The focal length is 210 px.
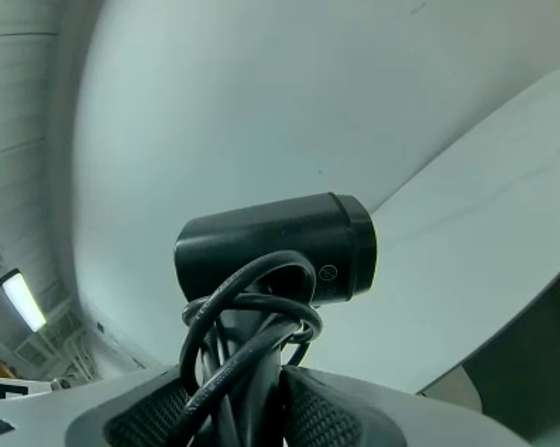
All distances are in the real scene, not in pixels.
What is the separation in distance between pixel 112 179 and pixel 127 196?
5.51 inches

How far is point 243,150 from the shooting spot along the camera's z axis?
74.9 cm

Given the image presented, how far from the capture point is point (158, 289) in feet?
4.026

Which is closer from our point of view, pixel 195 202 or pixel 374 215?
pixel 374 215

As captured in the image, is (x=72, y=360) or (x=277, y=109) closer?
(x=277, y=109)

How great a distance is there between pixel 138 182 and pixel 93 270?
1214 millimetres

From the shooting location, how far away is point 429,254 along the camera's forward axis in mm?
380

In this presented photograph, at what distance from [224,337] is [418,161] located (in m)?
0.752

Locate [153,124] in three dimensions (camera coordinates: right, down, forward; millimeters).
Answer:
(-506, -437, 776)

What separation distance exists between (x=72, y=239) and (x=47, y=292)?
129.4 cm

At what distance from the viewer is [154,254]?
1091 millimetres

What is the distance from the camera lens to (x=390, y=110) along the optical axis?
599 mm

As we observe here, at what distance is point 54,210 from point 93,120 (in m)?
1.111

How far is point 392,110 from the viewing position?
0.597 metres

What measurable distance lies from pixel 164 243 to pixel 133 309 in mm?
1000

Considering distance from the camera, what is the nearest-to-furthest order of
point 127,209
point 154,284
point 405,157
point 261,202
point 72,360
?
1. point 405,157
2. point 261,202
3. point 127,209
4. point 154,284
5. point 72,360

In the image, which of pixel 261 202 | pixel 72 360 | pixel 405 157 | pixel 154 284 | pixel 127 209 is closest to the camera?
pixel 405 157

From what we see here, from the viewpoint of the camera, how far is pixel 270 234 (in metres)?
0.123

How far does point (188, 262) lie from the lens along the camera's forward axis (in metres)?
0.122

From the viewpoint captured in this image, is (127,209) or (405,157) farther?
(127,209)

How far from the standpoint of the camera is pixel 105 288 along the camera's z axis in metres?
1.472

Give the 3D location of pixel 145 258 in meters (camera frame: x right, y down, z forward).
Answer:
(-0.818, 0.195, 1.127)

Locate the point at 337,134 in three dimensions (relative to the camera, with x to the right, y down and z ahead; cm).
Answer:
(18.2, -27.6, 66.3)
